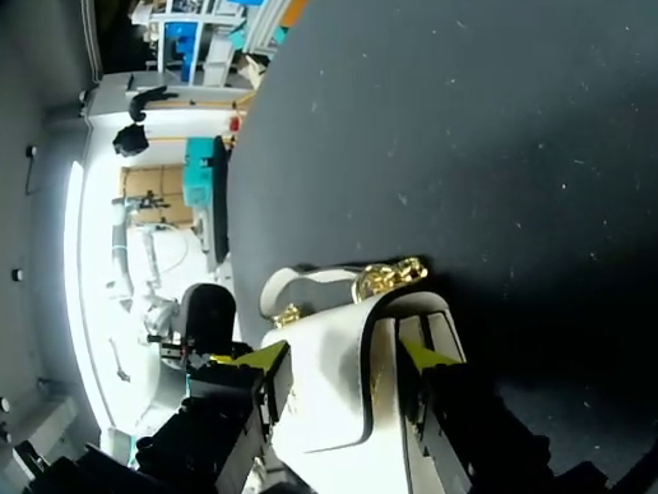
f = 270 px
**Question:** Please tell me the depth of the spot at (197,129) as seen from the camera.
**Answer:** Approximately 2999 mm.

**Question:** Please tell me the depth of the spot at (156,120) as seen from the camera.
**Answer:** Approximately 2550 mm.

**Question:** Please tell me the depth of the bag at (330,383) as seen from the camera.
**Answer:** Approximately 107 mm.

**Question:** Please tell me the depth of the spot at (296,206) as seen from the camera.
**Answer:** Approximately 270 mm.

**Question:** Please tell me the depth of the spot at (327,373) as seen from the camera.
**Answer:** Approximately 110 mm.

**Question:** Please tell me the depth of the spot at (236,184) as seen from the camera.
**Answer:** Approximately 592 mm.

